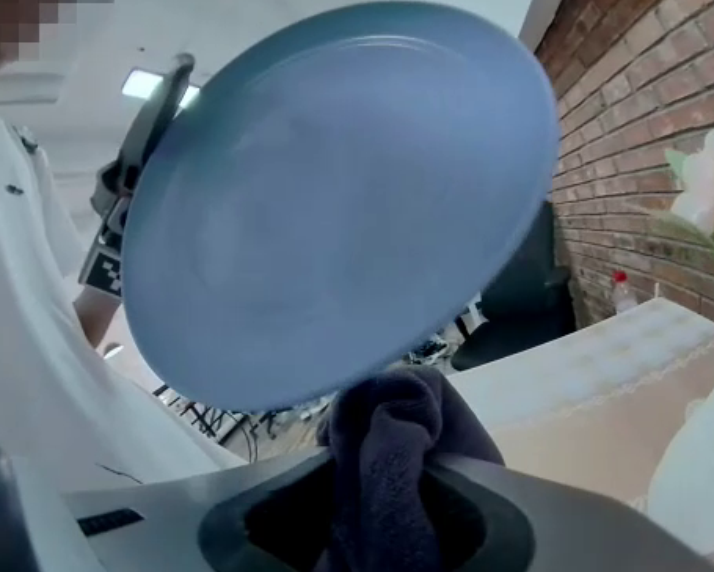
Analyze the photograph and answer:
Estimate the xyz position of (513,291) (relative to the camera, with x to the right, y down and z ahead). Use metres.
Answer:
(0.878, 0.006, 1.189)

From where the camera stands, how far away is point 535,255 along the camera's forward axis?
1063 millimetres

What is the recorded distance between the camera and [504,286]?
123.6 centimetres

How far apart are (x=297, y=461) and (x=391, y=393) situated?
0.04 m

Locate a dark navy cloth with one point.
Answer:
[388,489]

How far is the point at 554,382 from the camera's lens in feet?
1.11

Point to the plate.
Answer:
(331, 201)

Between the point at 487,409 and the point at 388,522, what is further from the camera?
the point at 487,409

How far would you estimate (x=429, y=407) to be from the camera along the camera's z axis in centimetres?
7.2

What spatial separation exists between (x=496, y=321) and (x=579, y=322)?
19.48 inches

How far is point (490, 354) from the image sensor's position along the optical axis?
1.04 m

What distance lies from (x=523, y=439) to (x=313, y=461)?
0.41 m

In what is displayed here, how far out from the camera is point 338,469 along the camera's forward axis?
0.06 metres

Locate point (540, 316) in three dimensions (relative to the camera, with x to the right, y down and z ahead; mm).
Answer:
(989, 132, 1076)

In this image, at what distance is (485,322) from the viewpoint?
4.422ft

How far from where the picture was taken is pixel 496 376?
42.9 centimetres

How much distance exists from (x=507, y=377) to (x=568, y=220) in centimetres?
94.6
